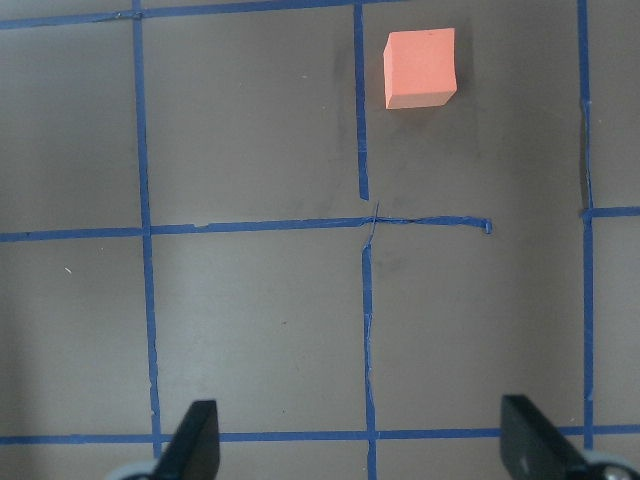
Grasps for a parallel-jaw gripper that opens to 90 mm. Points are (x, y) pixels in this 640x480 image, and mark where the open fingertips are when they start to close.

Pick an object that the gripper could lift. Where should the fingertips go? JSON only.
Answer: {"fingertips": [[377, 74], [457, 69]]}

